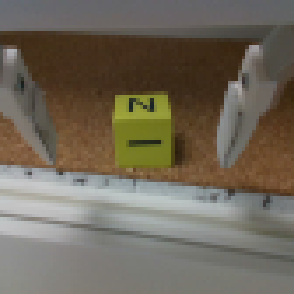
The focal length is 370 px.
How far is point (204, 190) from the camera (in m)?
0.213
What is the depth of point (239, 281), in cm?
17.7
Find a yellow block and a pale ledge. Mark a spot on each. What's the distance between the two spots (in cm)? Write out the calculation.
Yellow block: at (145, 131), depth ≈ 21.1 cm
Pale ledge: at (148, 183), depth ≈ 21.9 cm
Offset across the image ≈ 3.1 cm
Depth offset = 21.9 - 21.1 = 0.8 cm
Total distance = sqrt(offset across the image^2 + depth offset^2) = sqrt(3.1^2 + 0.8^2) = 3.2 cm
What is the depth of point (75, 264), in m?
0.189
